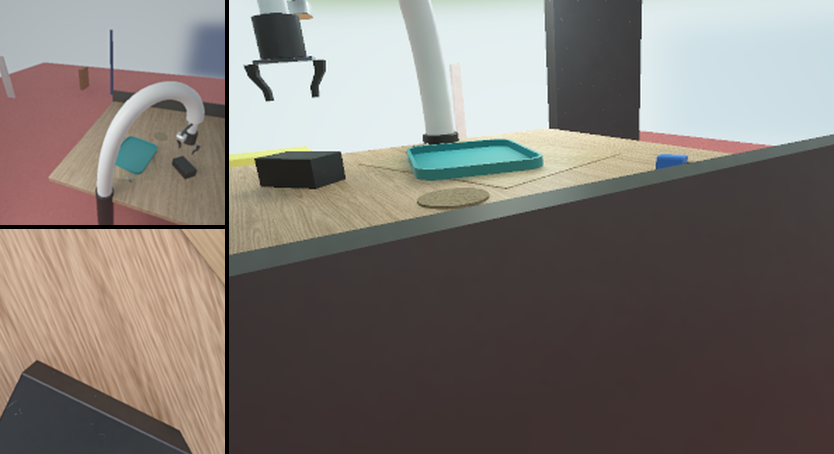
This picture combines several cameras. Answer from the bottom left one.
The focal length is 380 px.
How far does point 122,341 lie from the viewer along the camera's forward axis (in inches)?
10.53

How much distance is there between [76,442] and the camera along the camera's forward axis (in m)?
0.23

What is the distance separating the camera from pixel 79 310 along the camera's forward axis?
0.869 feet

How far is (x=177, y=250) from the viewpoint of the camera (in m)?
0.26

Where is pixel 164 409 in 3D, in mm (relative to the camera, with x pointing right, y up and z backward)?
(38, -50, -273)

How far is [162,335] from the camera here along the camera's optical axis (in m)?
0.27

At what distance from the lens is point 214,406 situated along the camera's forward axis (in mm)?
273

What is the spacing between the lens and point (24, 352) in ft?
0.88

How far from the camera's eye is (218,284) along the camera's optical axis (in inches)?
10.38

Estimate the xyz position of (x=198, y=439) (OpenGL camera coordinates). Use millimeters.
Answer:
(64, -73, -276)

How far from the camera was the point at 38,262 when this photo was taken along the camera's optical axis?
26.1cm
